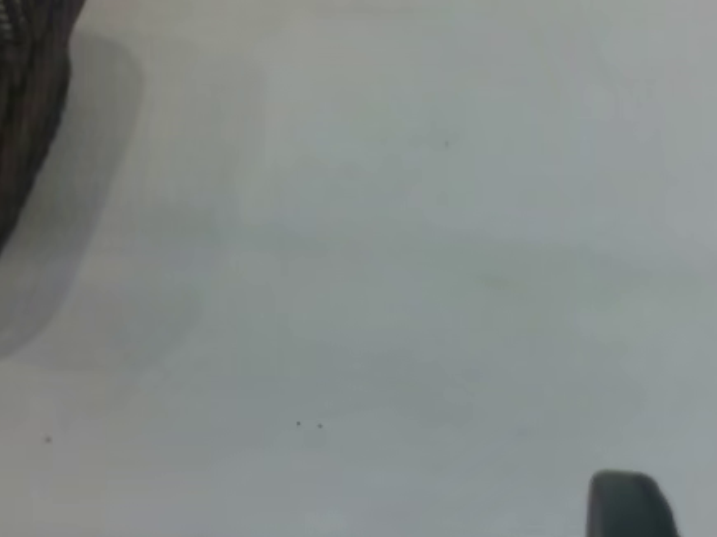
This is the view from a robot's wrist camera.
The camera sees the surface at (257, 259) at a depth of 49.6 cm.
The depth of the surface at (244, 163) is 52.6 cm.
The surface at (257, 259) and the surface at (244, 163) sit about 5.9 cm from each other.
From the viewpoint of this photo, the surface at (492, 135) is 54.2 cm away.
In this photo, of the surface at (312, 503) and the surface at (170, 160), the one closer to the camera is the surface at (312, 503).
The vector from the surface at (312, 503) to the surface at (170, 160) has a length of 19.8 cm.
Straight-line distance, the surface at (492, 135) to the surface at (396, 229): 8.2 cm.
